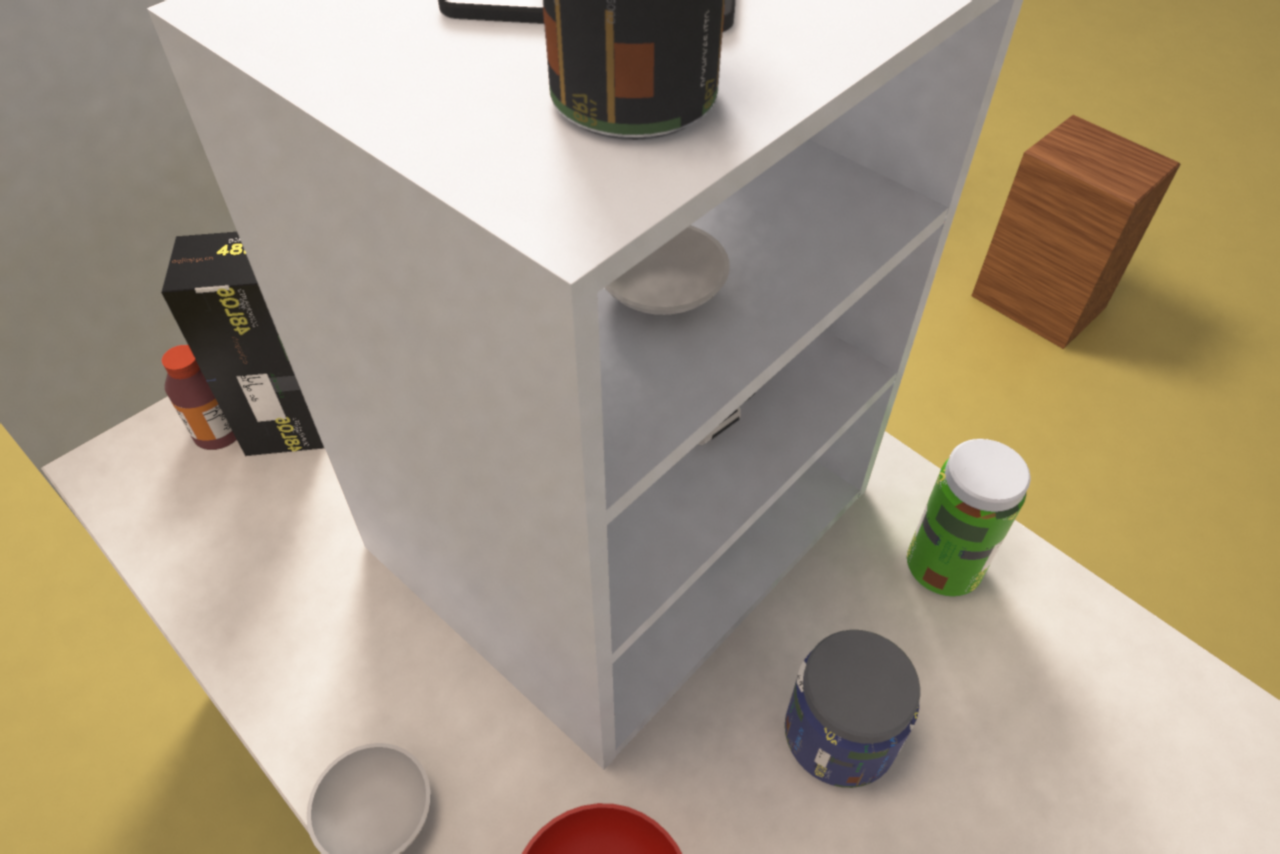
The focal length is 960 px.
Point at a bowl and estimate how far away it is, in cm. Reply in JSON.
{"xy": [675, 275], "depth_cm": 58.2}
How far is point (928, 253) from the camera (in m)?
0.664
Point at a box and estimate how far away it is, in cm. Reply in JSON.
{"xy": [237, 344], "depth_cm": 80.4}
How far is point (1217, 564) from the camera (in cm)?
191.6
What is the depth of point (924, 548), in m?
0.796
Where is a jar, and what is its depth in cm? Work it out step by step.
Location: (852, 708)
Edge pixels: (816, 777), (885, 638)
Span in the image = √((885 - 816)² + (777 - 638)²) = 155 px
Real span ≈ 11.6 cm
Distance = focal length · real span / span in the image = 960 · 11.6 / 155 = 71.8 cm
